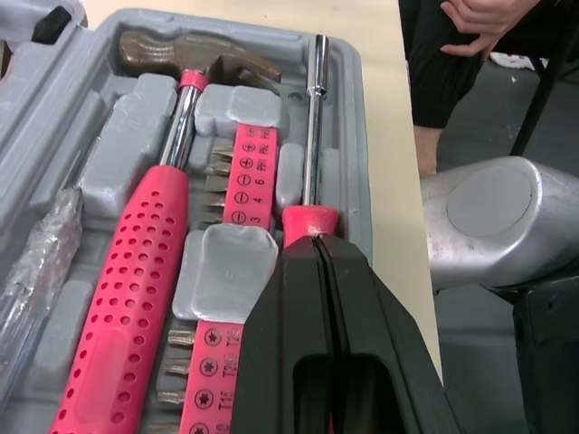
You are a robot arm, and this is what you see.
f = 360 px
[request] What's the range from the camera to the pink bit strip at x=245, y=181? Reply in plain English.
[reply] Estimated at 12.3 centimeters.
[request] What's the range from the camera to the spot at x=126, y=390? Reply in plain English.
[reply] Estimated at 8.8 centimeters.
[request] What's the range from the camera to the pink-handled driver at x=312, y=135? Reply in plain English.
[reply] Estimated at 13.5 centimeters.
